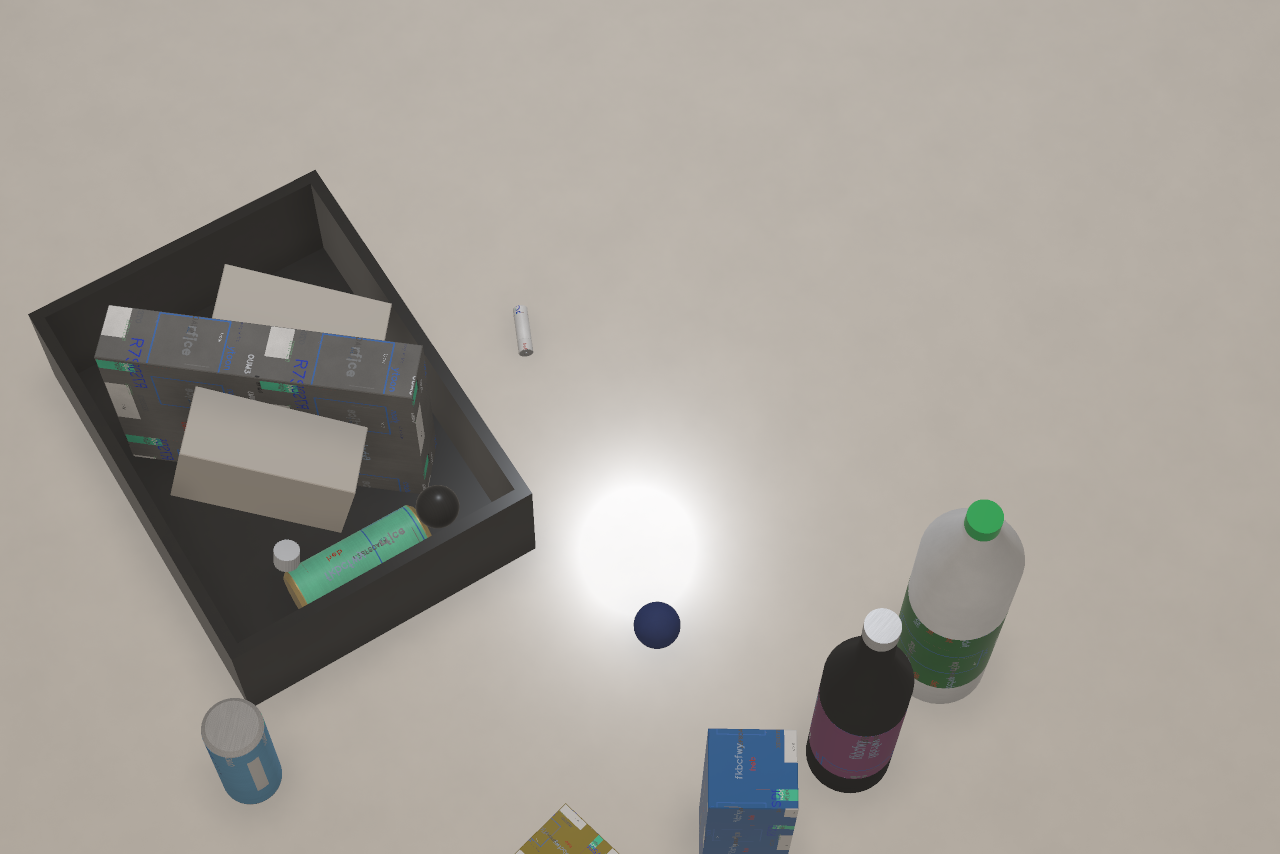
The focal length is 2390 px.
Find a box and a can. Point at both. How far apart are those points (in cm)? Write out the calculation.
Box: at (273, 373), depth ≈ 208.3 cm
Can: at (241, 750), depth ≈ 199.8 cm
Difference in the image plane ≈ 31.7 cm
Depth difference = 208.3 - 199.8 = 8.5 cm
Total distance = √(difference in the image plane² + depth difference²) = √(31.7² + 8.5²) = 32.8 cm
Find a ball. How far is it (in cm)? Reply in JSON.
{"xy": [657, 625], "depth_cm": 215.2}
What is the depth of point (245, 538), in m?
2.227
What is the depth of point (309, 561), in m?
2.166
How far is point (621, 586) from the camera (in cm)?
221.3
